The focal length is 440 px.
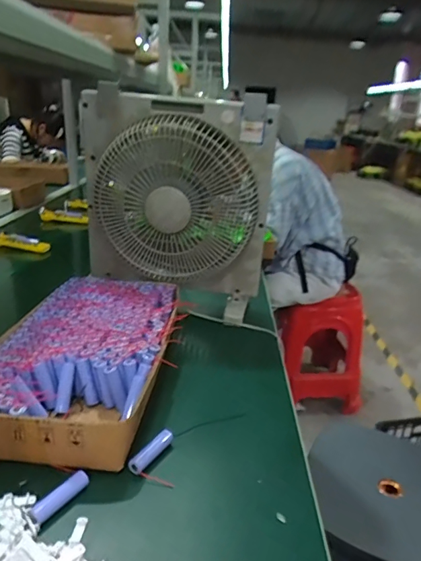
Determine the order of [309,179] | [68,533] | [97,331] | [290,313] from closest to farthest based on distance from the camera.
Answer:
[68,533]
[97,331]
[309,179]
[290,313]

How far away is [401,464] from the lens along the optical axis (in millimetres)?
892

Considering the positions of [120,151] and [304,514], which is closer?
[304,514]

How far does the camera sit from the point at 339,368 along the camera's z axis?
2194 mm

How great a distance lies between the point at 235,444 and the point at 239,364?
32.1 cm

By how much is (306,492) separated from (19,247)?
1.068m

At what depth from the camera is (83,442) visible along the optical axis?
0.489 meters

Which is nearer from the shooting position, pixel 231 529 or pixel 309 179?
pixel 231 529

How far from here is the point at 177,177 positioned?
0.811 metres

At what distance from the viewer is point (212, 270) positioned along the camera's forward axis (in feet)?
3.040

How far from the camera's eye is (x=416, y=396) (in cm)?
211.1

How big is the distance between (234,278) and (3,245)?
75.5 centimetres

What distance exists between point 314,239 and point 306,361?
83.2cm

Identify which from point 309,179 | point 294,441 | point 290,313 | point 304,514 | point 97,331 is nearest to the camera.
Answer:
point 304,514

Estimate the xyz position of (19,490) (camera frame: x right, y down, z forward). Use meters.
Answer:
(-0.206, 0.226, 0.471)

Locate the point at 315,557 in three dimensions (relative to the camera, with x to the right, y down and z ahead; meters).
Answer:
(0.103, 0.273, 0.429)

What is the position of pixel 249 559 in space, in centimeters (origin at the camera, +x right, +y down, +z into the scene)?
(3.8, 27.3, 42.6)

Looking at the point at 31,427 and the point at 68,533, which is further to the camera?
the point at 31,427

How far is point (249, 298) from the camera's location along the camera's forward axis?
3.149 ft

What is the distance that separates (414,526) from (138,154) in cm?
84.1

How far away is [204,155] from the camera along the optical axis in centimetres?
78.4

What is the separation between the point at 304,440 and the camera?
5.668 feet

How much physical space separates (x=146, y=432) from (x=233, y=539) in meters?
0.188
